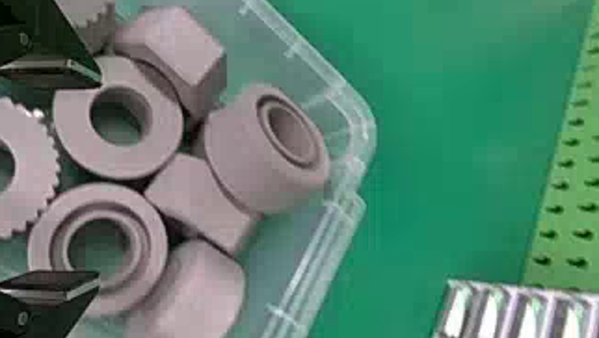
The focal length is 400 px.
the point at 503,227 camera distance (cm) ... 66.5
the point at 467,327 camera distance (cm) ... 50.8
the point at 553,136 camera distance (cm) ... 78.8
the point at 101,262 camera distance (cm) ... 33.9
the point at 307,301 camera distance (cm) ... 29.1
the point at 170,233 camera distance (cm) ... 36.2
